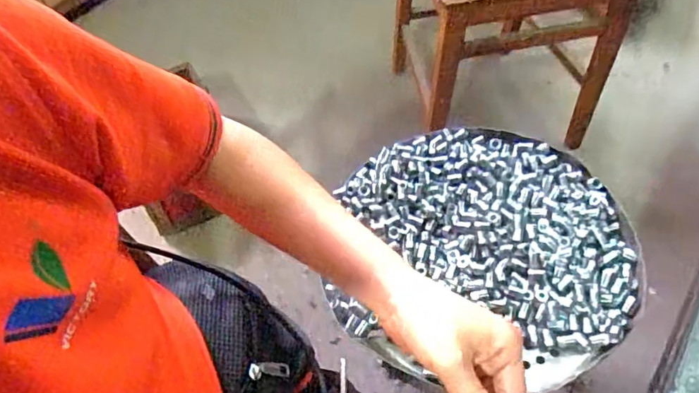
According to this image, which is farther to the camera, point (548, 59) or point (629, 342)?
point (548, 59)

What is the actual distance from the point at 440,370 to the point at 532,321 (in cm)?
34.6

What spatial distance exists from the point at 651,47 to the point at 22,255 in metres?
1.713

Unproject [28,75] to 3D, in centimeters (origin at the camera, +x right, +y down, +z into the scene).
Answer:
(-12.7, -4.8, 20.5)

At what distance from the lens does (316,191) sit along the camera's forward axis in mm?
402

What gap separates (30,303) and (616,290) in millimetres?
616

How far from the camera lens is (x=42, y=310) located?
0.211 meters

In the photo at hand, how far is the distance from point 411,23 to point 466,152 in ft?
2.293

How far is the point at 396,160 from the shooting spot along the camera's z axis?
29.59 inches

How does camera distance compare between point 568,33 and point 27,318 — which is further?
point 568,33

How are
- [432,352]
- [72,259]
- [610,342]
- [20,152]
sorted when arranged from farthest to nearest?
1. [610,342]
2. [432,352]
3. [72,259]
4. [20,152]

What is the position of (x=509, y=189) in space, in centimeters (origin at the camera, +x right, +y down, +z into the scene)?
(21.6, -0.9, 72.0)

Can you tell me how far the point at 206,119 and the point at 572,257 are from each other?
0.493m

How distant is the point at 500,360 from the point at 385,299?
8.3 centimetres

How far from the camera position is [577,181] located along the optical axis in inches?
28.09

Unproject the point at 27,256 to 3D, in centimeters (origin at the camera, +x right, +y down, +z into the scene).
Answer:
(-13.1, 2.4, 20.8)

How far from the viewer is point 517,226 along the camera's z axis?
69.1 centimetres

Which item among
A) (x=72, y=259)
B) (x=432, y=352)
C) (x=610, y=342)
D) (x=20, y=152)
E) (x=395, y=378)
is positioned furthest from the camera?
(x=395, y=378)

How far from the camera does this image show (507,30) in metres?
0.991

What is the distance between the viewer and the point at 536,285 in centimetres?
64.7

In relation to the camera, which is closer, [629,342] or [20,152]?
[20,152]

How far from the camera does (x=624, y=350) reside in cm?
99.1

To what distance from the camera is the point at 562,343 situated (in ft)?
2.000
